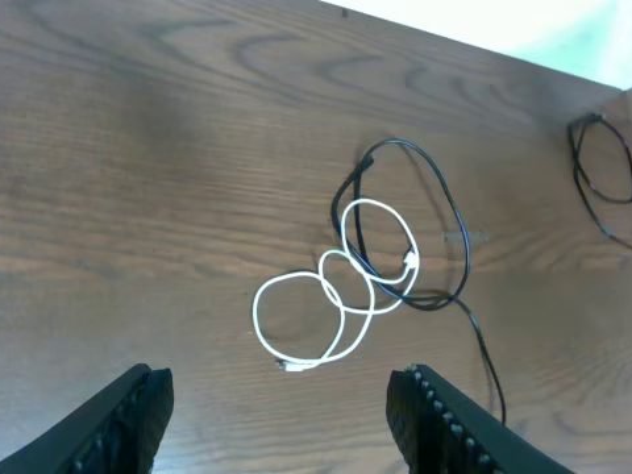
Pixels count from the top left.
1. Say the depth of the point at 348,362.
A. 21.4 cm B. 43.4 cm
B.
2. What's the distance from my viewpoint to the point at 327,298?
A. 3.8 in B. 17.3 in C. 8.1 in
B.
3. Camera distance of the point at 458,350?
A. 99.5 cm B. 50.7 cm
B.
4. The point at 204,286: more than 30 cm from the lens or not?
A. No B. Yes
B.
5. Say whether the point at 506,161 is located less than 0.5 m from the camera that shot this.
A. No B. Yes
A.
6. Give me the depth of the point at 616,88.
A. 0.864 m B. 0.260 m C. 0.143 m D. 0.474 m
A.
